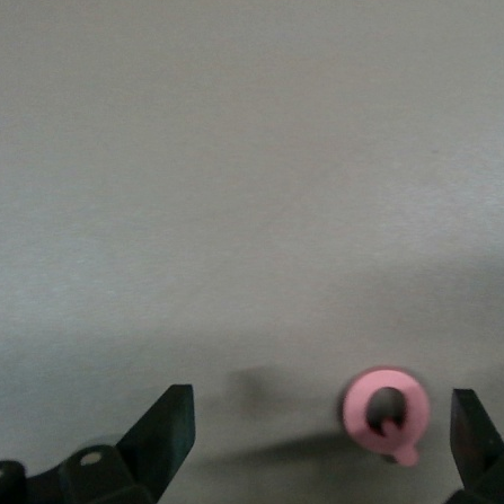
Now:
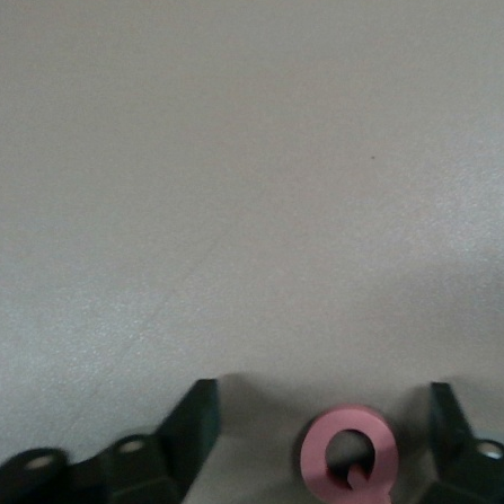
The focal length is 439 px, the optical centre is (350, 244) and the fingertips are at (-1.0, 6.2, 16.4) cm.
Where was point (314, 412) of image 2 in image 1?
[354, 371]
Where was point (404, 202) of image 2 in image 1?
[456, 196]
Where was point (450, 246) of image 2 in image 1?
[489, 240]
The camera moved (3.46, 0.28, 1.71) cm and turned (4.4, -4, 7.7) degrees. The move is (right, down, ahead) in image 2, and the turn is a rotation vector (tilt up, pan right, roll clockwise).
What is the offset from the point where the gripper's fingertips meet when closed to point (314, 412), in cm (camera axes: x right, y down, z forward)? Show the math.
Same point in image 1: (354, 371)
Lens distortion: small
With the camera's turn undone = (354, 371) rotated by (-4.4, 4, -7.7) degrees = (405, 405)
Disparity in x = 405 - 314 = 91 px
Pixels from centre = 405 - 350 = 55 px
Depth = (focal length * move right - pixels from centre * move ahead) / disparity = (439 * 3.46 - 55 * 1.71) / 91 = (1518.94 - 94.05) / 91 = 1424.89 / 91 = 15.7 cm
Right of the camera = (x - centre x) * depth / focal length = (314 - 350) * 15.7 / 439 = -1.3 cm
Down from the camera = (y - centre y) * depth / focal length = (412 - 244) * 15.7 / 439 = 6.0 cm
Offset = (right, down, depth) - fingertips = (-1.3, 6.0, 15.7) - (-1.0, 6.2, 16.4) = (-0.3, -0.2, -0.7) cm
Would closing now pinch that exact spot? yes
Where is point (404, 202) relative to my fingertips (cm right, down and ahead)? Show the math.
Same point in image 1: (456, 196)
Lens distortion: small
With the camera's turn undone = (456, 196) rotated by (-4.4, 4, -7.7) degrees = (483, 213)
Disparity in x = 483 - 404 = 79 px
Pixels from centre = 483 - 350 = 133 px
Depth = (focal length * move right - pixels from centre * move ahead) / disparity = (439 * 3.46 - 133 * 1.71) / 79 = (1518.94 - 227.43) / 79 = 1291.51 / 79 = 16.3 cm
Right of the camera = (x - centre x) * depth / focal length = (404 - 350) * 16.3 / 439 = 2.0 cm
Down from the camera = (y - centre y) * depth / focal length = (202 - 244) * 16.3 / 439 = -1.6 cm
Offset = (right, down, depth) - fingertips = (2.0, -1.6, 16.3) - (-1.0, 6.2, 16.4) = (3.0, -7.8, -0.1) cm
Would closing now pinch that exact spot? no
